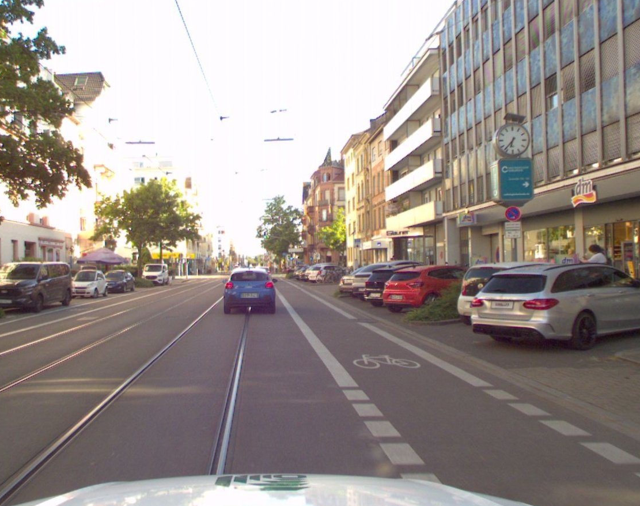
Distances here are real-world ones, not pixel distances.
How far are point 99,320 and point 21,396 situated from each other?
10.2m

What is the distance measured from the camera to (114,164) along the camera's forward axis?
187 ft

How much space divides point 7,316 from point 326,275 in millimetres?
26432

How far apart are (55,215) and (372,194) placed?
3217 cm

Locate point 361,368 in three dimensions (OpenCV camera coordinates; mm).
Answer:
(546, 1687, 8352)

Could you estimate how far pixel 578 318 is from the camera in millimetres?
9977

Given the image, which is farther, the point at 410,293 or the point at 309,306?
the point at 309,306

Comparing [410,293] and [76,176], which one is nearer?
[410,293]

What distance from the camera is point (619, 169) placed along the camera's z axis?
20.4m

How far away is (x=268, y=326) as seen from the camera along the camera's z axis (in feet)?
46.0

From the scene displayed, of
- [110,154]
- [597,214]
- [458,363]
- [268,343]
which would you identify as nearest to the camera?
[458,363]

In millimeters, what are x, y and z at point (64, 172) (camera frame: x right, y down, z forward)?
(-9200, -2829, 18962)

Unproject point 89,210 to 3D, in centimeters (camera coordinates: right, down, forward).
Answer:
(-2273, -415, 5206)

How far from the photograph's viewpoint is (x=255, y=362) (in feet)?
28.7

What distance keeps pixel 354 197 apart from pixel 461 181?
36.8m

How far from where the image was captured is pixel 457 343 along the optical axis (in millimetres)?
11063

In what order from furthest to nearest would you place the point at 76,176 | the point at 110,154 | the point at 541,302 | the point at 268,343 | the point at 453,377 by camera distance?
the point at 110,154 > the point at 76,176 > the point at 268,343 > the point at 541,302 > the point at 453,377

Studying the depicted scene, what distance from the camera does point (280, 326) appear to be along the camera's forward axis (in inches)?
550

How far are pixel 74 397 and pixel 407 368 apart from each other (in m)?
4.64

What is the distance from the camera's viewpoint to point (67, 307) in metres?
22.8

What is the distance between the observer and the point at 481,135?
32594 millimetres

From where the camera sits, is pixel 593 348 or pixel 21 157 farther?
pixel 21 157

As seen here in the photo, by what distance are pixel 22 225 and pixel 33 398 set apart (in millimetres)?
37946
